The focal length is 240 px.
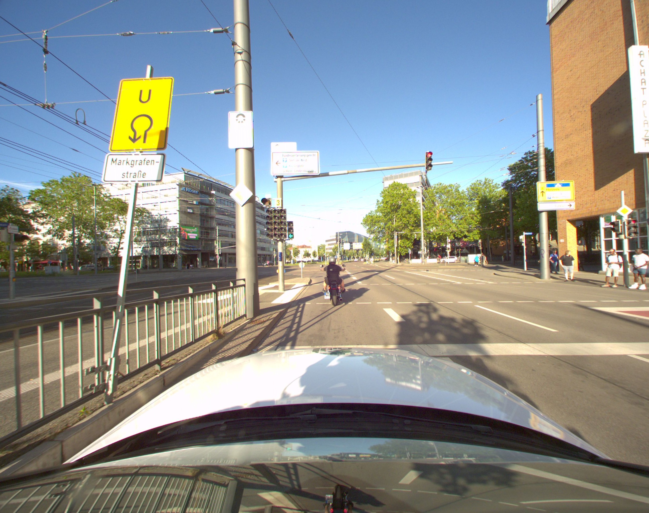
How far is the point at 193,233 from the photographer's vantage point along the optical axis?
63.9m

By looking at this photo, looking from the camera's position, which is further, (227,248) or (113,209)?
(227,248)

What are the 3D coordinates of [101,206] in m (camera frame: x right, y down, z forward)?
(-44.92, -9.57, 47.99)

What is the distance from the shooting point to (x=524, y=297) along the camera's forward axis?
9.07m

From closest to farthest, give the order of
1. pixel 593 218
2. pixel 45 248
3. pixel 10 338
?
pixel 10 338
pixel 593 218
pixel 45 248

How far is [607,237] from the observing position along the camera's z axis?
706 inches

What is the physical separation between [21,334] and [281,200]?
863 centimetres

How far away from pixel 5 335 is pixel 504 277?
891 inches

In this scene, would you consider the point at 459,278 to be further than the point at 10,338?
Yes

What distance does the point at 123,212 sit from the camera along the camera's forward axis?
4888cm

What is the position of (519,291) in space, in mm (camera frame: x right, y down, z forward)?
(8278, 1565, 10526)

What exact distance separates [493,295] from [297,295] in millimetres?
7600

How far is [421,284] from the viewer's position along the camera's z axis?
1388 centimetres

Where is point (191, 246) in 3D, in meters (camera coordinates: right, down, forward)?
(-35.76, -2.30, 63.09)

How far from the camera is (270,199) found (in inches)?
437

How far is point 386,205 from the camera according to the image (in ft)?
189

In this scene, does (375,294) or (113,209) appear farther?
(113,209)

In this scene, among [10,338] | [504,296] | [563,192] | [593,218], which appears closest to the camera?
[10,338]

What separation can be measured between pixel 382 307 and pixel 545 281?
509 inches

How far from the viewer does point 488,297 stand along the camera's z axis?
8845 millimetres

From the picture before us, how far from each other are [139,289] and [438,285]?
673 inches

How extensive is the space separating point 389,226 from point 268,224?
52532 mm

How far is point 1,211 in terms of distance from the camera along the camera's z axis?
35.7 metres
